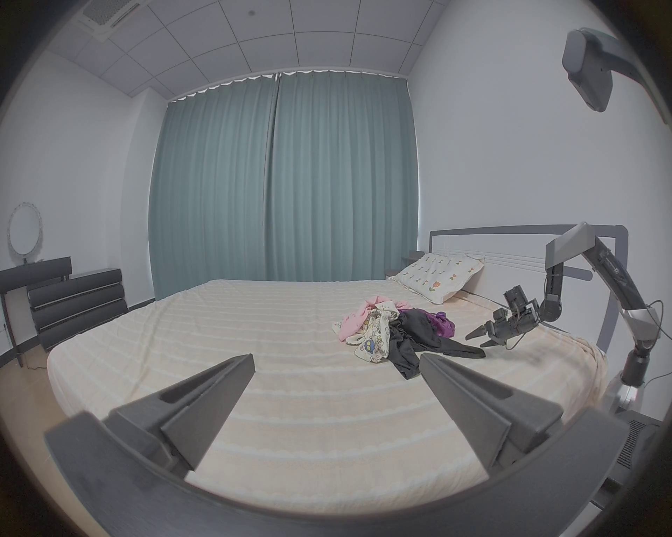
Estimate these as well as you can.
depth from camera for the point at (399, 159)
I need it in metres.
Estimated at 1.761m.

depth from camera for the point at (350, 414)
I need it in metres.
Estimated at 0.309m.

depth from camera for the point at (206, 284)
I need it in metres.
Estimated at 1.359m.

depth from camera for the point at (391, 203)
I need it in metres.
Estimated at 1.841m.

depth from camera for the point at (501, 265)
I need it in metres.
Estimated at 0.787m.

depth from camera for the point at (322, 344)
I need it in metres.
Estimated at 0.582m.

